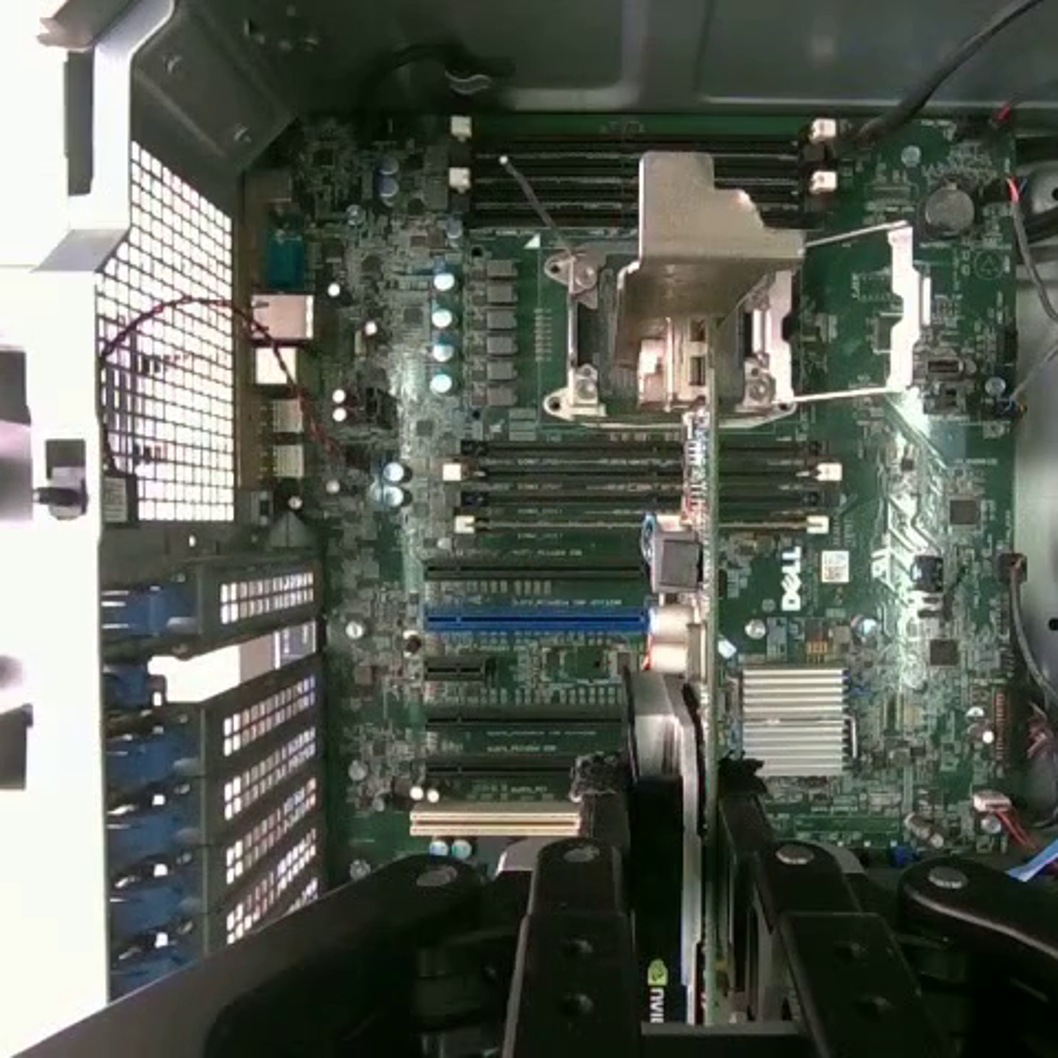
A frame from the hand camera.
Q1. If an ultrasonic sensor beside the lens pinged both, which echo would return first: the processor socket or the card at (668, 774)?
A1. The card.

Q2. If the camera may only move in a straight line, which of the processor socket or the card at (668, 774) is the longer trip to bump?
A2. The processor socket.

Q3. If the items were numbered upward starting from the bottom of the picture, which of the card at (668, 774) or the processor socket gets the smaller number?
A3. The card.

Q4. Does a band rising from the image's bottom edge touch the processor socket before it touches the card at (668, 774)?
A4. No.

